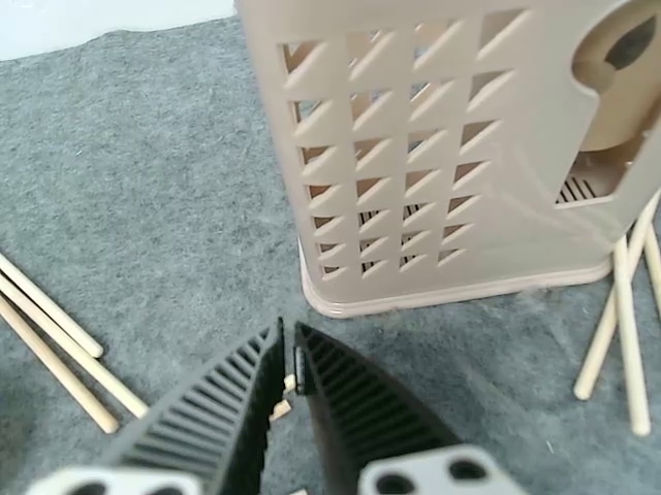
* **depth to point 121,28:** 35.0 centimeters
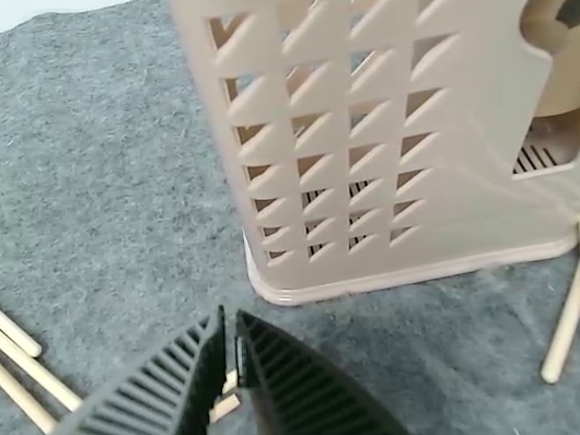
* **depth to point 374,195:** 15.8 centimeters
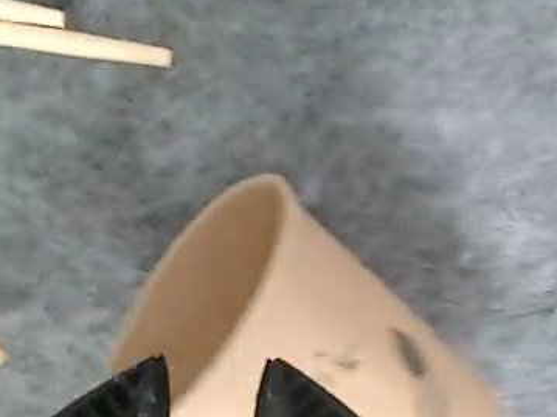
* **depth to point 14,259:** 20.0 centimeters
